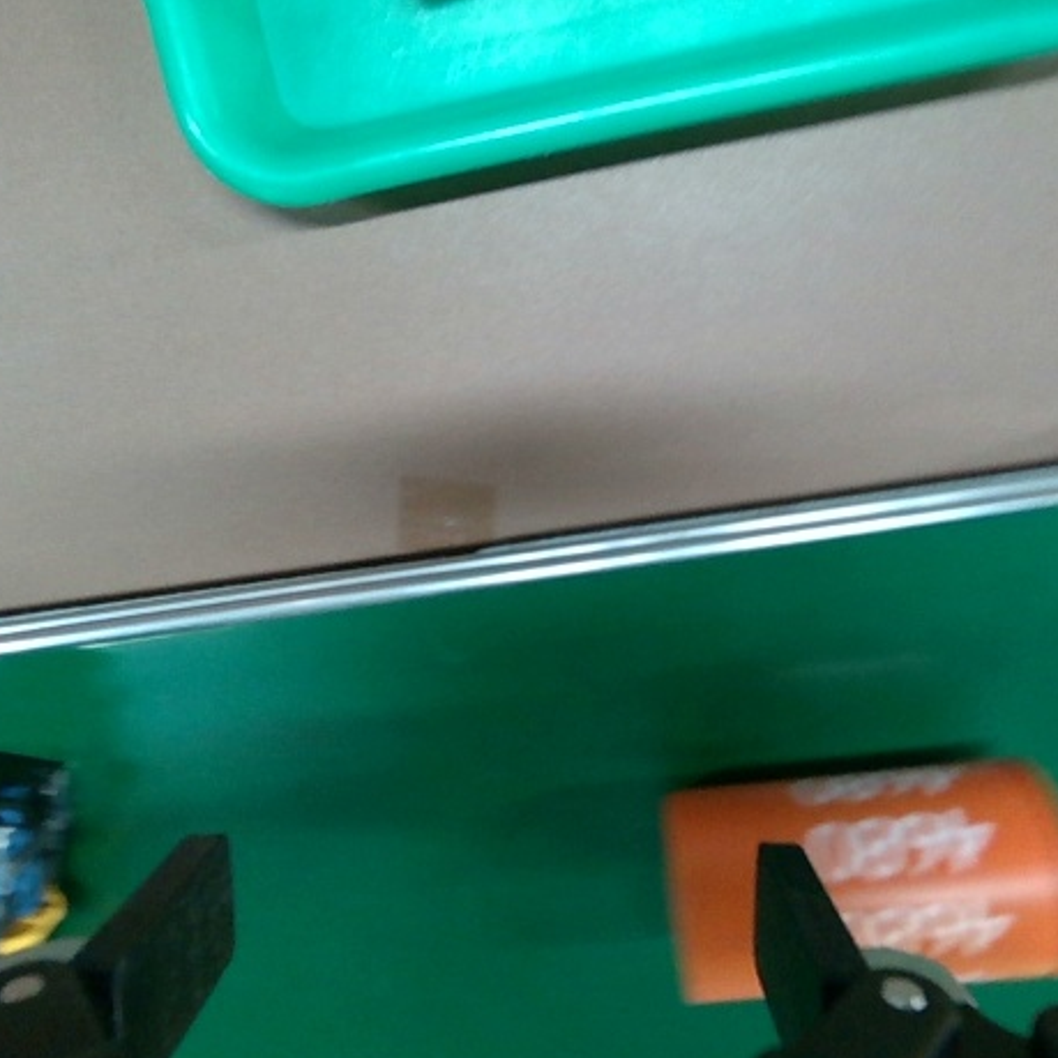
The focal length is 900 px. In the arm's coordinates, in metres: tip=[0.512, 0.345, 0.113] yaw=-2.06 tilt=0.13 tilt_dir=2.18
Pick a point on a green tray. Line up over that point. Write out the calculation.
Green tray: pixel (316, 91)
Going straight down, the gripper lands at: (525, 744)
Error right in the image ≈ -0.059 m
Error up in the image ≈ 0.160 m
Image right, in the arm's axes = (cos(yaw), sin(yaw)) = (cos(-2.06), sin(-2.06)) = (-0.470, -0.883)
Image up, in the arm's axes = (-sin(yaw), cos(yaw)) = (0.883, -0.470)
Move = error right × image right + error up × image up = -0.059 × (-0.470, -0.883) + 0.160 × (0.883, -0.470) = (0.169, -0.023) m
Goal = tip + move = (0.512, 0.345) + (0.169, -0.023) = (0.681, 0.322) m
Distance to move = √(0.169² + (-0.023)²) = 0.171 m
Lined up before moving (within 0.02 m)? 0.171 ≥ 0.02, so no
